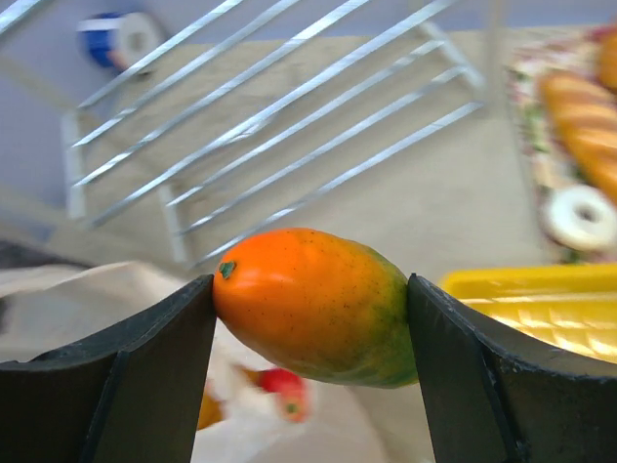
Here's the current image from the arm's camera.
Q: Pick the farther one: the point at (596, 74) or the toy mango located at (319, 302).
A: point at (596, 74)
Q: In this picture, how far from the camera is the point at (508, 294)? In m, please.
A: 0.376
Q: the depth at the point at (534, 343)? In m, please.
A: 0.082
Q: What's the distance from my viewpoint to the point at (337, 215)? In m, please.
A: 0.504
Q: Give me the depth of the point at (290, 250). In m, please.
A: 0.128
